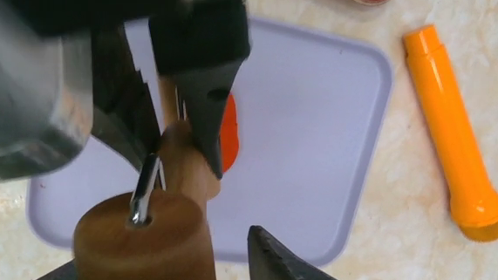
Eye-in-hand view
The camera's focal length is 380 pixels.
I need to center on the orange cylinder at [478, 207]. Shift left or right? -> Pretty sure it's right.
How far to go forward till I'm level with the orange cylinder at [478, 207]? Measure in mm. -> Approx. 143 mm.
